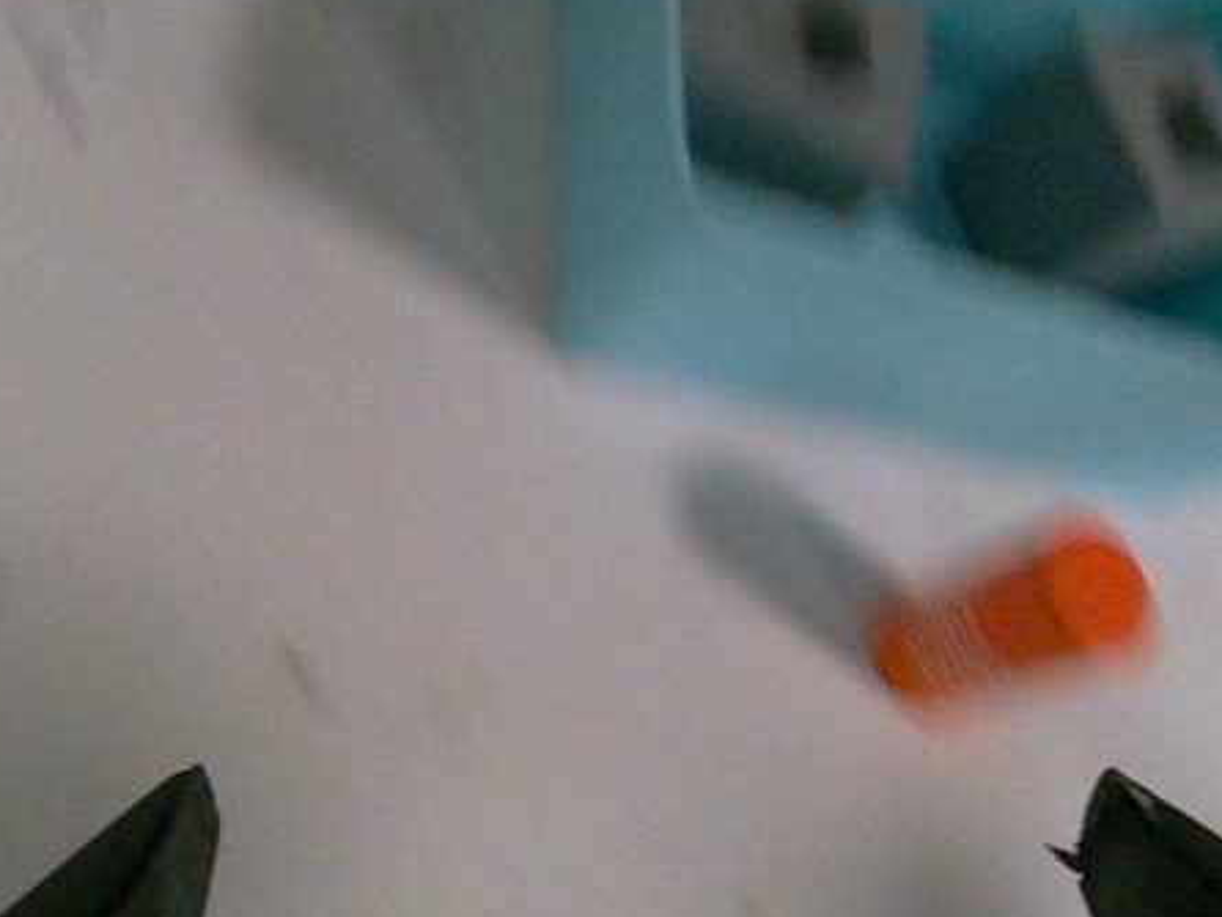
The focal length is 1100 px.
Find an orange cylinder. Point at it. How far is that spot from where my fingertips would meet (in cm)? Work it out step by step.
Where the fingertips would meet: at (622, 782), depth ~ 10.2 cm
Orange cylinder: at (1066, 597), depth ~ 31.6 cm
Forward = object depth - fingertip depth = 31.6 - 10.2 = 21.4 cm
Right of the fingertips ~ 14.8 cm
Down from the fingertips ~ -0.8 cm
Total distance = sqrt(forward**2 + right**2 + down**2) = sqrt(21.4**2 + 14.8**2 + (-0.8)**2) = 26.0 cm
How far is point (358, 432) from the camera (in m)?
0.348
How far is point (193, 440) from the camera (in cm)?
32.6
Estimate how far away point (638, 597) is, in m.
0.367
